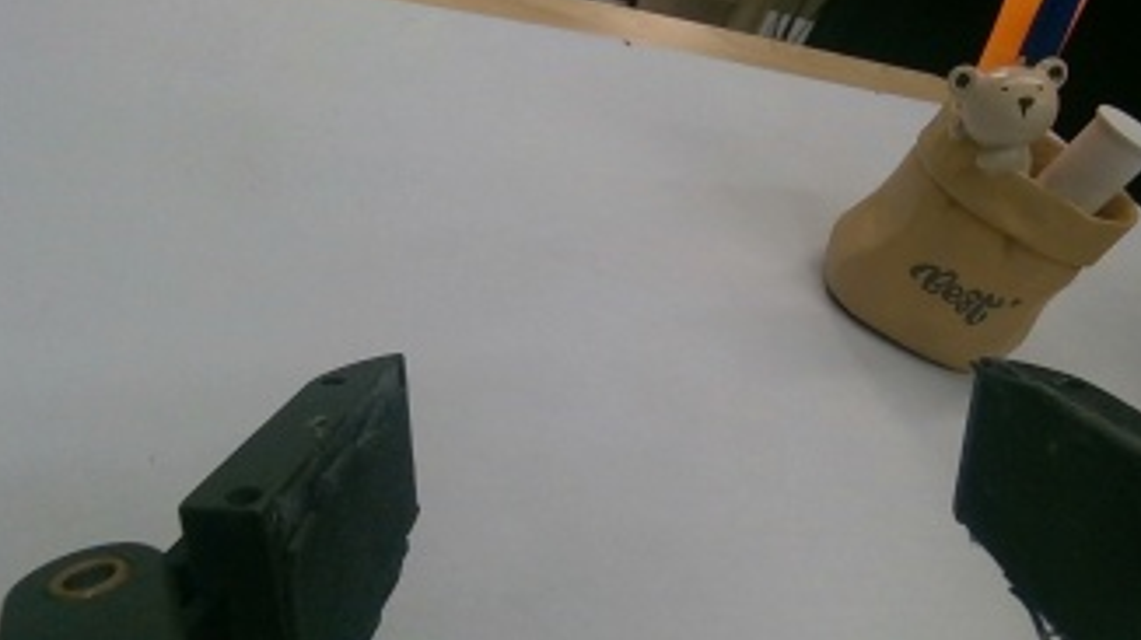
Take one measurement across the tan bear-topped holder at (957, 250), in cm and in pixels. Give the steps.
Physical size ≈ 10.1 cm
Edges: (883, 333), (1059, 143)
Size in the image = sqrt((1059 - 883)^2 + (333 - 143)^2) = 259 px
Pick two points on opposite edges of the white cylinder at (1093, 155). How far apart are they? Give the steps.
Physical size ≈ 2.3 cm
Edges: (1075, 139), (1125, 183)
Size in the image = sqrt((1125 - 1075)^2 + (183 - 139)^2) = 67 px
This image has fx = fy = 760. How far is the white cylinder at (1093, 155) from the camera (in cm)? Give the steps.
Distance from the camera = focal length * physical size / size in the image = 760 * 2.3 / 67 = 26.1 cm
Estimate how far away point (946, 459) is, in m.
0.262
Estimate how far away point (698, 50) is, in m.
0.496
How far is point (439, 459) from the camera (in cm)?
18.7
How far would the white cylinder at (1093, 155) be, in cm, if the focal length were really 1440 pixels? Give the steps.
Distance from the camera = focal length * physical size / size in the image = 1440 * 2.3 / 67 = 49.4 cm
